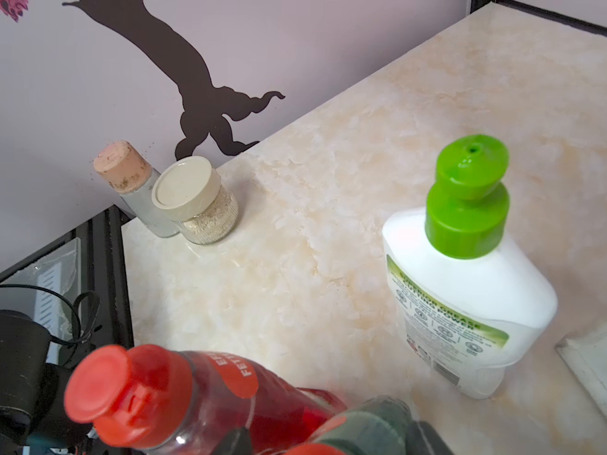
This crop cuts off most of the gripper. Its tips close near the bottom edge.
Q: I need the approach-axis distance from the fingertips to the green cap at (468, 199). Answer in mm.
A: 46 mm.
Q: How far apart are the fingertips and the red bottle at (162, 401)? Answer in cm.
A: 5.4 cm.
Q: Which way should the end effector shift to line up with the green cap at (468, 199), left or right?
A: Right.
